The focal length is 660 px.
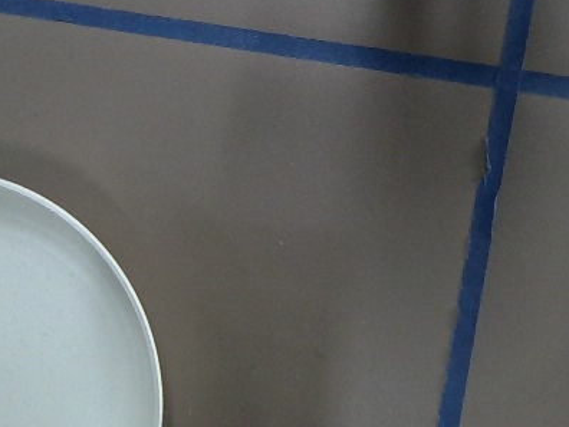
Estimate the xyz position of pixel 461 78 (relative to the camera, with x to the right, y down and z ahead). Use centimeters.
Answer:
(8.0, -6.1, 29.5)

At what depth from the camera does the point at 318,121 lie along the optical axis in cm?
30.5

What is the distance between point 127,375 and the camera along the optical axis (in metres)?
0.32

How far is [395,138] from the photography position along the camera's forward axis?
301mm

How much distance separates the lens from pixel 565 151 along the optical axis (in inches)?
11.47

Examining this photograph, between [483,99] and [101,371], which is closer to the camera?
[483,99]

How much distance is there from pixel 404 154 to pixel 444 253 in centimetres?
4.9

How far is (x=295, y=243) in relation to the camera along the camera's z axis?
12.20 inches

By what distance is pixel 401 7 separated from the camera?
29.7cm

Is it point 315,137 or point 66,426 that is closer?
point 315,137

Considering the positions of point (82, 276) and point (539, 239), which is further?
point (82, 276)

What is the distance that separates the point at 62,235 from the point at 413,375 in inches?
6.88

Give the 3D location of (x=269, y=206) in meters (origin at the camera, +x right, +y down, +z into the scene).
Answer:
(-0.007, -0.003, 0.311)

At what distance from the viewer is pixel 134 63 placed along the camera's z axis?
0.32m

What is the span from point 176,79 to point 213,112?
0.02 m

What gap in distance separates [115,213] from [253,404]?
11.2 cm

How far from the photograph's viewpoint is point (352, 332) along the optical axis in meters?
0.31

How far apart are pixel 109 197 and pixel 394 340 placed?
0.15 metres

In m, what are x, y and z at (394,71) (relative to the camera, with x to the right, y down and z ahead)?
(0.050, -0.065, 0.299)

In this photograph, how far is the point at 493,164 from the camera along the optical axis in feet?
0.97

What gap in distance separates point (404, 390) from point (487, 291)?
0.06 m
